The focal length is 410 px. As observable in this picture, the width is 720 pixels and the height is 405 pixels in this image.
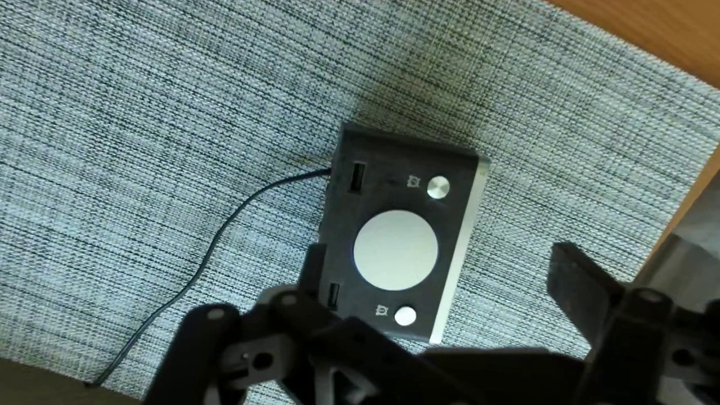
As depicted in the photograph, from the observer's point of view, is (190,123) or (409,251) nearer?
(409,251)

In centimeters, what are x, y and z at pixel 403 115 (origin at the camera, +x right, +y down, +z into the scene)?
(2.4, -5.3, 24.2)

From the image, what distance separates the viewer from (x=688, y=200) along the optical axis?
10.42 inches

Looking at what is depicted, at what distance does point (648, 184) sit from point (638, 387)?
22.7 centimetres

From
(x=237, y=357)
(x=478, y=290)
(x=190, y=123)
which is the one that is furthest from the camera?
(x=478, y=290)

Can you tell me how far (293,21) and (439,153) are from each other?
0.114 metres

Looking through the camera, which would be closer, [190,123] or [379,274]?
[379,274]

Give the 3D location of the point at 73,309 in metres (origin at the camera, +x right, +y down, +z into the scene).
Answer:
(-0.184, 0.067, 0.263)

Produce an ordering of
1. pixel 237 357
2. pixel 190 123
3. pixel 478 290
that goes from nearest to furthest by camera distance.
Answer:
pixel 237 357 → pixel 190 123 → pixel 478 290

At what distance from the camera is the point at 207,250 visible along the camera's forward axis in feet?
0.846

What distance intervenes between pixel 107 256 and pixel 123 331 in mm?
52

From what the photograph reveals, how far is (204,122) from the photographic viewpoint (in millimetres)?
239

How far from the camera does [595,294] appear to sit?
12.9 centimetres

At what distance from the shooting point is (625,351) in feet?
0.284

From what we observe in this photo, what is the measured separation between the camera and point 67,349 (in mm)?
270

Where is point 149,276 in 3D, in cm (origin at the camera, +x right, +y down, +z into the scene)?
(-13.4, 4.5, 26.0)

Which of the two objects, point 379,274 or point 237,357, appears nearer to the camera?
point 237,357

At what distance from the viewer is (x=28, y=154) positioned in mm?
239

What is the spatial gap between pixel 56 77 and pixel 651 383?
0.289m

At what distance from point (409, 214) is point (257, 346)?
0.314 feet

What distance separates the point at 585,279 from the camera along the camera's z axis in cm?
13.4

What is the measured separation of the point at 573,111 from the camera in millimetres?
244

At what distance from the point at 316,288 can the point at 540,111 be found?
0.609ft
